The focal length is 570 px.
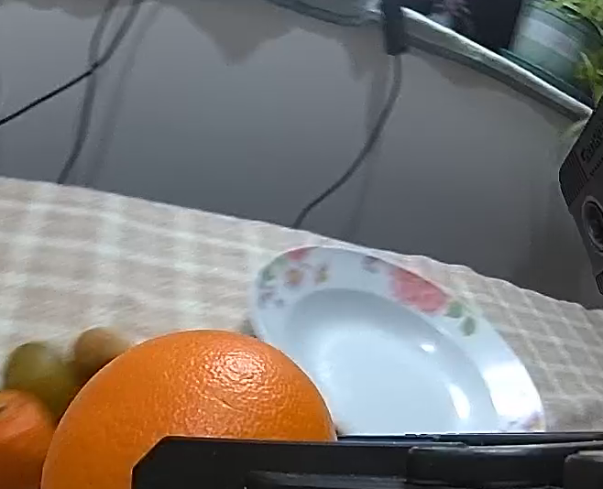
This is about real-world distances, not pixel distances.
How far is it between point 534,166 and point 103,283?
55.7 centimetres

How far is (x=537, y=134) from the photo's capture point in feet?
2.08

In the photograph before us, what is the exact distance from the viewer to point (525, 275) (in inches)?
29.62

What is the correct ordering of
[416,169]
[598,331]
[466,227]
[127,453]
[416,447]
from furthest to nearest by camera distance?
[466,227], [416,169], [598,331], [127,453], [416,447]

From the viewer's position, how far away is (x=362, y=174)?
61.4 centimetres

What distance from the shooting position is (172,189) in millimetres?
568

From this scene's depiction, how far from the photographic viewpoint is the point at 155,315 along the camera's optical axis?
0.28 meters

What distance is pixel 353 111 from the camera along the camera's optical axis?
0.57m

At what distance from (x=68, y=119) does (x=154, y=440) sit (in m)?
0.48

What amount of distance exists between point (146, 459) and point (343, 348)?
240 mm

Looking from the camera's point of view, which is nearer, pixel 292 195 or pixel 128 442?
pixel 128 442

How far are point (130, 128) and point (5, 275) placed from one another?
28.7cm

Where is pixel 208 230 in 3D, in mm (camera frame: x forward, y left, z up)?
(388, 64, 10)

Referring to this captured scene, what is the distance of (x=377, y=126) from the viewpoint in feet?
1.93

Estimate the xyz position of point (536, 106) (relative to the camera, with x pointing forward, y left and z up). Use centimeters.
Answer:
(61.4, -28.0, 17.1)

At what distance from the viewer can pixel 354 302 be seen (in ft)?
1.13

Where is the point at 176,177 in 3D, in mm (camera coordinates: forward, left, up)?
(562, 124, 70)

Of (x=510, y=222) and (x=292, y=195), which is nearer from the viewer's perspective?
(x=292, y=195)

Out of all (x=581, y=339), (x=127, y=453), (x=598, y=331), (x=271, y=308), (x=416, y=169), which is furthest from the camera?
(x=416, y=169)

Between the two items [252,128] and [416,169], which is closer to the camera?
[252,128]

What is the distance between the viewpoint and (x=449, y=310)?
0.36 m

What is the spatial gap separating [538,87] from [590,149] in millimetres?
517

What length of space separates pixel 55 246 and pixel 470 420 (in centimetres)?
25.7
